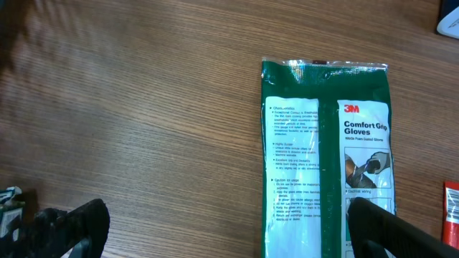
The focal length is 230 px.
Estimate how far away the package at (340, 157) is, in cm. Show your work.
Actual size ≈ 12.8 cm
Edges: (264, 158), (392, 157)
Apparent size = √((392 - 264)² + (158 - 157)²) = 128 px
Distance from the camera = focal length · actual size / apparent size = 230 · 12.8 / 128 = 23.0 cm
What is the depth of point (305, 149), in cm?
22.3
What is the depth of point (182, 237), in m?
0.221
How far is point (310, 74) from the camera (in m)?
0.244
